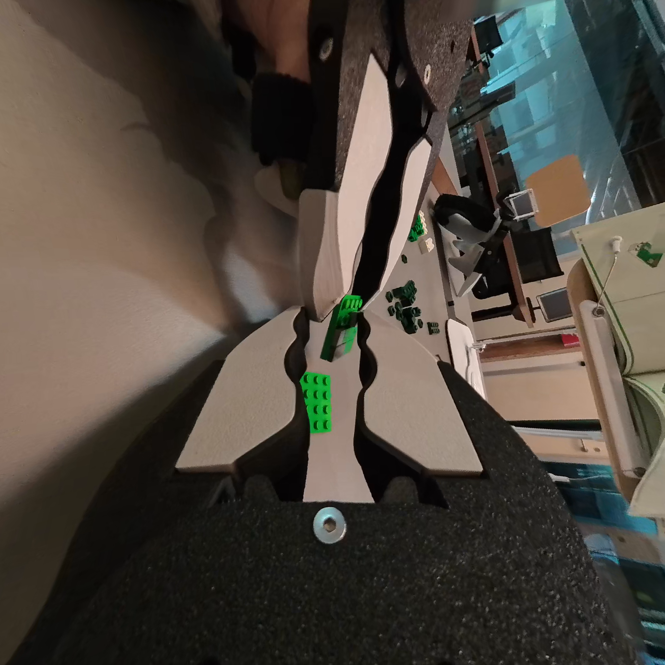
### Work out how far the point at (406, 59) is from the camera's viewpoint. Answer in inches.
Close to 3.8 in.

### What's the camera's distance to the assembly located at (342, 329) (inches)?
About 5.2 in.

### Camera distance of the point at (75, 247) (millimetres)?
87 mm from the camera.

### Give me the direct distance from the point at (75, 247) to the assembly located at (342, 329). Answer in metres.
Approximately 0.098 m.

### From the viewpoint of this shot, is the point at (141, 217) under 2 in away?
No

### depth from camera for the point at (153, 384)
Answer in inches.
Maybe 3.8 in.

